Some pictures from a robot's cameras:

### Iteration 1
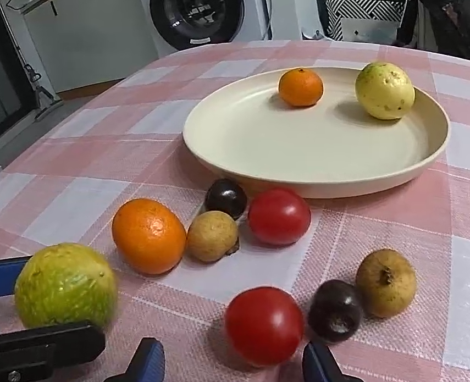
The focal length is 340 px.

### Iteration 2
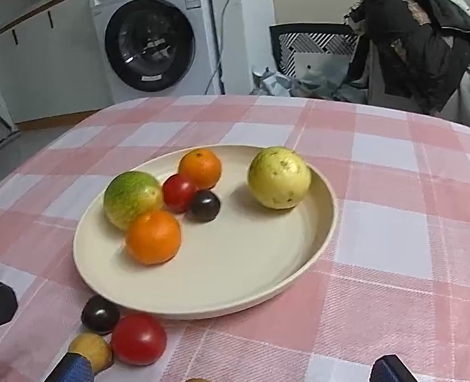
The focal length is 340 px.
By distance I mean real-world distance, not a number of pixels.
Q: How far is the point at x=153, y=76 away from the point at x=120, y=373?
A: ~1609 millimetres
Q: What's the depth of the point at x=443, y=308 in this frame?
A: 178 millimetres.
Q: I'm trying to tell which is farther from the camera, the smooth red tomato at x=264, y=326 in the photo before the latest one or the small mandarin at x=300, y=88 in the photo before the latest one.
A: The more distant is the small mandarin.
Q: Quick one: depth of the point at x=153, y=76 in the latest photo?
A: It's roughly 1584 millimetres from the lens.
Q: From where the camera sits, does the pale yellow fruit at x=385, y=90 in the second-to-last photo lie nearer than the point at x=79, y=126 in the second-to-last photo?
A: Yes.
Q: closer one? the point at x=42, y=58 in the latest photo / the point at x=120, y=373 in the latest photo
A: The nearer one is the point at x=120, y=373 in the latest photo.
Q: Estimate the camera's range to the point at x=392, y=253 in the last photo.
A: Somewhere near 225 millimetres.
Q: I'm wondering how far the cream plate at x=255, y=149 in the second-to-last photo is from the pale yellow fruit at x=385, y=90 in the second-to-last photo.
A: Roughly 111 millimetres in a straight line.
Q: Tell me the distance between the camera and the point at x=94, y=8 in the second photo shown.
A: It's about 1469 millimetres away.
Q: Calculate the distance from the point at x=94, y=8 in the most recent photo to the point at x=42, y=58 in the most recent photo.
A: They're about 668 millimetres apart.
